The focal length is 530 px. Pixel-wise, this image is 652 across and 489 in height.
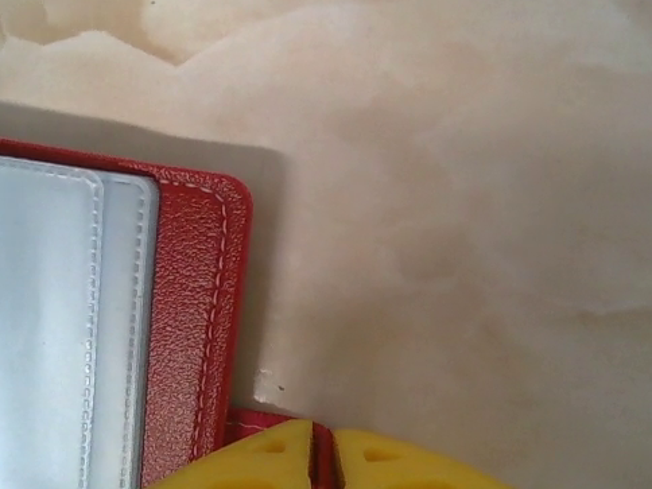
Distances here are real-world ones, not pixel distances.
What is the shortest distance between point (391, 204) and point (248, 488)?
0.049 m

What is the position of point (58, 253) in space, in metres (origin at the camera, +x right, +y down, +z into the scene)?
(-0.047, 0.002, 0.093)

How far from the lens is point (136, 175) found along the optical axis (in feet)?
0.300

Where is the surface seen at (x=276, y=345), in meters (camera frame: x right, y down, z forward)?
(-0.009, 0.018, 0.095)

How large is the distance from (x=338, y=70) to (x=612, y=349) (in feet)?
0.211

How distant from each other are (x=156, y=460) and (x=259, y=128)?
0.205 feet

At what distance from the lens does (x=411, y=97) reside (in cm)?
8.7

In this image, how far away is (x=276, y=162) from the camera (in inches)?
3.62

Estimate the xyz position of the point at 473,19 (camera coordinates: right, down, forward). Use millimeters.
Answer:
(24, -36, 85)

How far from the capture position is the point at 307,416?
0.095m

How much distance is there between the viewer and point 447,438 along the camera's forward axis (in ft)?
0.300

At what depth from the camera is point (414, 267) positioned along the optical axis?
90mm

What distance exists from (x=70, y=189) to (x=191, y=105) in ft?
0.083

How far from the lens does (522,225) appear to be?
0.283 ft

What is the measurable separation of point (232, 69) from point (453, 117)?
0.038 m

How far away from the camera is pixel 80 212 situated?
3.59 inches

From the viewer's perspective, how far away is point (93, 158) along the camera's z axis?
3.70 inches

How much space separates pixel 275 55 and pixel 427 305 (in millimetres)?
50
